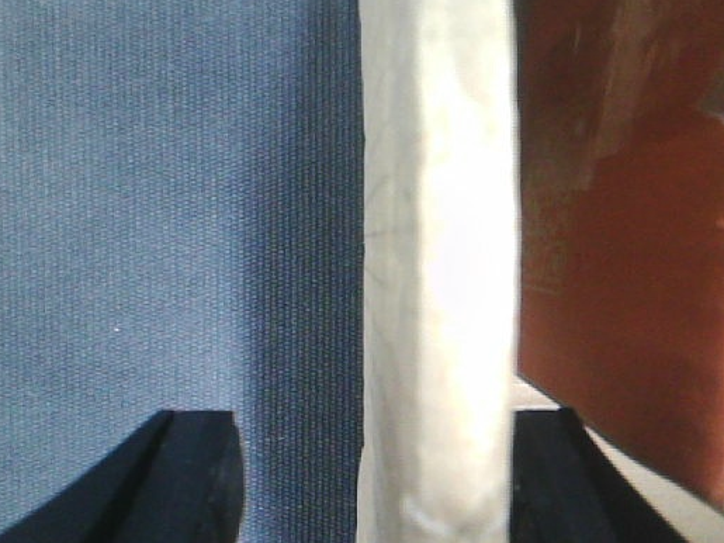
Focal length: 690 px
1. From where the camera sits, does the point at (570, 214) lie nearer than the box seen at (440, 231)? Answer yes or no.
no
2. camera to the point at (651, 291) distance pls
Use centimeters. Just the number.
11.4
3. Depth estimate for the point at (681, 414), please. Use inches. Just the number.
4.1
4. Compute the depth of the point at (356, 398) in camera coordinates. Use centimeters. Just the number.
24.1
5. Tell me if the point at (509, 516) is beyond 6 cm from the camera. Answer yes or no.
yes
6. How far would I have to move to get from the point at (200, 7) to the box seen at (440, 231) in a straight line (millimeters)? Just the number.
192
